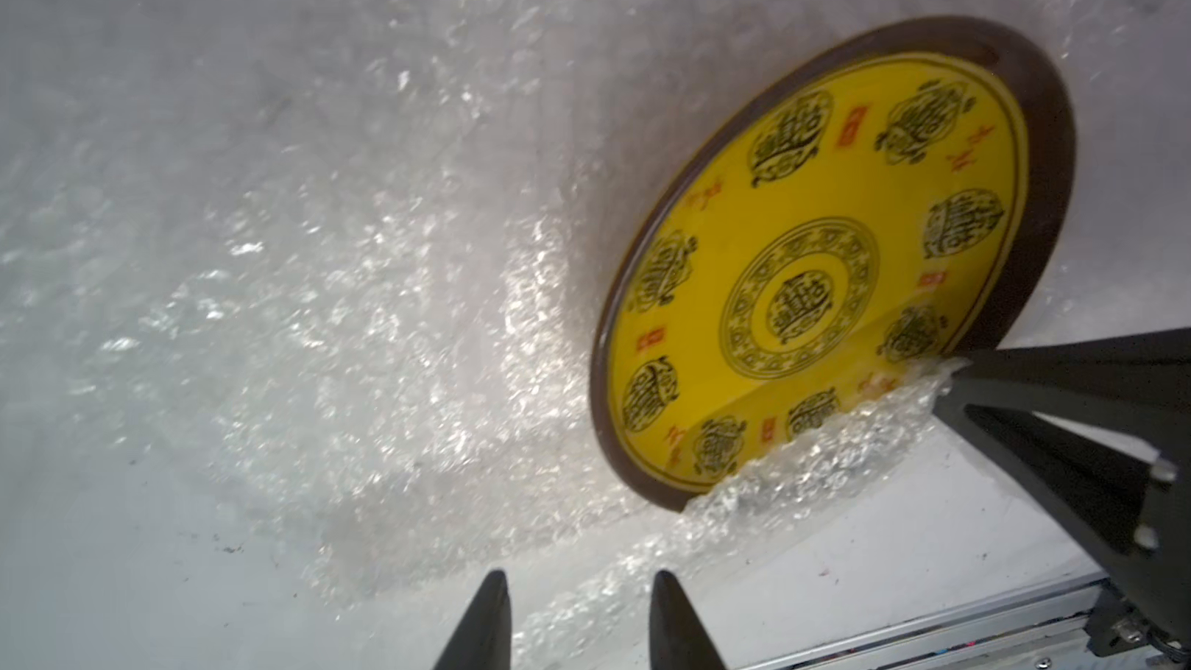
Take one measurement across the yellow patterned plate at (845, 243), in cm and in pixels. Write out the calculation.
Physical size ≈ 15.4 cm
Edge pixels: (593, 362), (1070, 115)
Size in pixels = √((1070 - 593)² + (362 - 115)²) = 537 px
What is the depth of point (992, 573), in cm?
26.2
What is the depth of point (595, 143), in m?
0.139
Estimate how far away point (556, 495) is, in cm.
20.1
